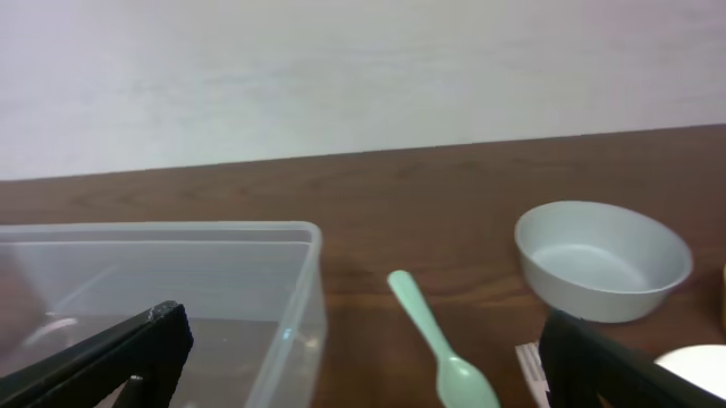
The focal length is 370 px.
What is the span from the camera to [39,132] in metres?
0.639

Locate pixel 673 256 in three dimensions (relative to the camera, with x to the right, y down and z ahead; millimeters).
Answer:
(238, 41, 276)

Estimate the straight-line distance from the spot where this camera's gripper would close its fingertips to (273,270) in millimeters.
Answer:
210

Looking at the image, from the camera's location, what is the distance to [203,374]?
0.287 metres

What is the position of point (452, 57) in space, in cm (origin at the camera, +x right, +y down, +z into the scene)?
(13.2, -20.7, 52.3)

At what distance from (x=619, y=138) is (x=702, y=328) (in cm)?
35.6

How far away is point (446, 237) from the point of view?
39.5 centimetres

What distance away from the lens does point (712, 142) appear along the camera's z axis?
499mm

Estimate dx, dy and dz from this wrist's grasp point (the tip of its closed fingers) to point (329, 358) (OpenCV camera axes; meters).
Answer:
(-0.023, 0.087, 0.191)

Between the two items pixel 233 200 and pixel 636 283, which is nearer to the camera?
pixel 636 283

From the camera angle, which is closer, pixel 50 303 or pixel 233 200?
pixel 50 303

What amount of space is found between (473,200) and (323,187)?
20.5 cm

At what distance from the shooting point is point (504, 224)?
0.400m

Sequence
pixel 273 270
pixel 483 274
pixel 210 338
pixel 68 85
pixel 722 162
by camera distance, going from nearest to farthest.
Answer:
pixel 273 270, pixel 210 338, pixel 483 274, pixel 722 162, pixel 68 85

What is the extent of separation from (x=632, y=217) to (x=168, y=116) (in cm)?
64.0

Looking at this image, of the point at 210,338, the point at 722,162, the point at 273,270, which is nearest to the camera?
the point at 273,270

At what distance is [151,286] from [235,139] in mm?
345

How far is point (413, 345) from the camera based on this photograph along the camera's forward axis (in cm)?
28.7

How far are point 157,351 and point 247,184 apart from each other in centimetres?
49.9

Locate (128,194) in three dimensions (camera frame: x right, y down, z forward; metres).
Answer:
(-0.371, -0.013, 0.587)

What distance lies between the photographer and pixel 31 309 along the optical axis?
0.346 m

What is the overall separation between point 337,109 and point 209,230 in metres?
0.347

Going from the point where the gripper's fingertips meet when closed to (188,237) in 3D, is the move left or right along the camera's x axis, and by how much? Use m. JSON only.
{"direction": "left", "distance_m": 0.134}

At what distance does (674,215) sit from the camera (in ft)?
1.238

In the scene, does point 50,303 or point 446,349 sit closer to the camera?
point 446,349

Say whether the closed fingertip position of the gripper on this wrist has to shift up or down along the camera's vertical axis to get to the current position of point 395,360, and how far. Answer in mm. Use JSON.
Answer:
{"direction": "down", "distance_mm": 85}

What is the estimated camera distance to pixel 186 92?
1.899 ft
